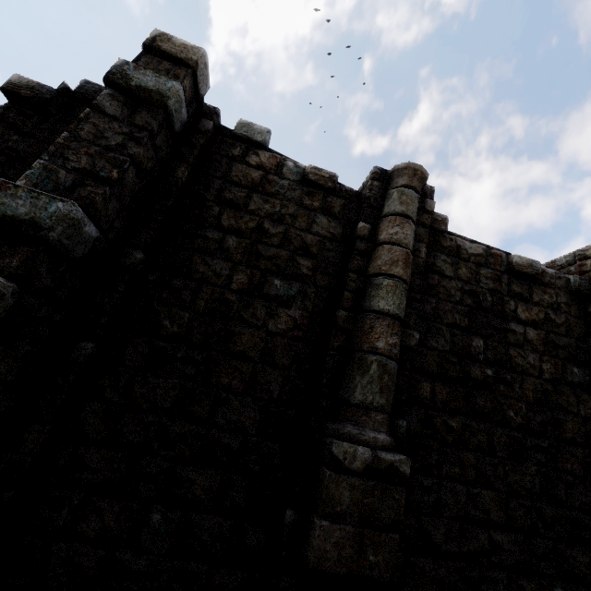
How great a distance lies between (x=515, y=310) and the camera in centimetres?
559

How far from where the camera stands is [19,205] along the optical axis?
2709 mm

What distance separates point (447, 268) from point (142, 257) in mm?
5206

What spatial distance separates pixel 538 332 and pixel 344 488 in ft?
15.8

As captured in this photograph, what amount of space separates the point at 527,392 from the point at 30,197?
7361 millimetres

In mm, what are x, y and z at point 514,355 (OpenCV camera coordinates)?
(3917, 1080, 5277)

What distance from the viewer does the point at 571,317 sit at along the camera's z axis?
5.80 meters

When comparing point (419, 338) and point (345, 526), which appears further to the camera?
point (419, 338)

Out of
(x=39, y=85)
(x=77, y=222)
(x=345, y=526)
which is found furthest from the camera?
(x=39, y=85)

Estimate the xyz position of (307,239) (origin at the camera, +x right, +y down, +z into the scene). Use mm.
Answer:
(200, -968, 5121)

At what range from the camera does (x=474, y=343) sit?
17.0ft

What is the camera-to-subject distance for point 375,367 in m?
4.00

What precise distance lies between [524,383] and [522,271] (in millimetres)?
2152

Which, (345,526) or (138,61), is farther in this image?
(138,61)

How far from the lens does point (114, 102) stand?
12.5ft

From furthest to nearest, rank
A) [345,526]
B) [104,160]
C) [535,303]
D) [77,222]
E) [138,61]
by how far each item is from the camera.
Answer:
[535,303], [138,61], [104,160], [345,526], [77,222]

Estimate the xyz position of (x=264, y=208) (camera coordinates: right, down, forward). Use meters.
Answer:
(-0.54, -1.52, 5.13)

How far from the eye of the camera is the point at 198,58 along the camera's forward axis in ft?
14.4

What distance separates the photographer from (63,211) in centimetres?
281

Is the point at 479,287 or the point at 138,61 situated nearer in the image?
the point at 138,61

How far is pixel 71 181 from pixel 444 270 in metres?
5.81

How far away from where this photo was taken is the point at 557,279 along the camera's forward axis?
6.03m

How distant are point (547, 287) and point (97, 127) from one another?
8030 mm
